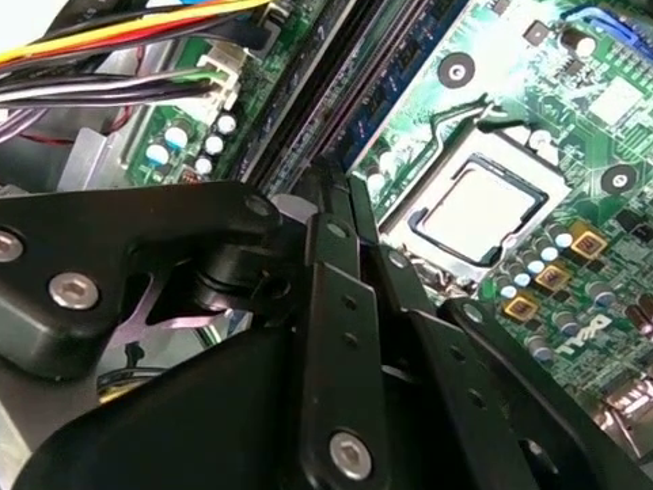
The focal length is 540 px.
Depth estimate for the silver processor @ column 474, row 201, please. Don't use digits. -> One hundred ninety-eight millimetres
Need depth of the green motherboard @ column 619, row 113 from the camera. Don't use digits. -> One hundred eighty-five millimetres
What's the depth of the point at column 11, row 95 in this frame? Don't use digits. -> One hundred twenty-one millimetres
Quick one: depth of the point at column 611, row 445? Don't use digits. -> One hundred three millimetres
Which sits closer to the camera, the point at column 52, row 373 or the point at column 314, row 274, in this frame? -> The point at column 52, row 373
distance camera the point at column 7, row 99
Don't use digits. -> One hundred twenty-two millimetres
